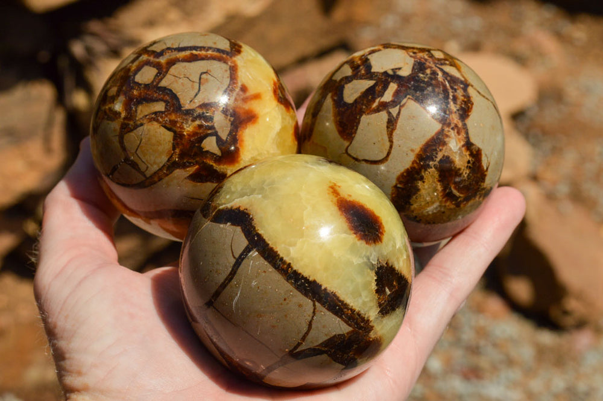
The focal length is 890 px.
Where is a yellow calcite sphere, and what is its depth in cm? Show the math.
Position in the image: (297, 272)
Edge pixels: (295, 156), (297, 386)
Apparent size = √((297 − 295)² + (386 − 156)²) = 230 px
Physical size ≈ 6.2 cm
Depth = focal length × physical size ÷ apparent size = 890 × 6.2 ÷ 230 = 24.0 cm
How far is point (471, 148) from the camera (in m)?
0.264
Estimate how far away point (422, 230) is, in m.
0.276
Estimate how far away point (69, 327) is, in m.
0.265
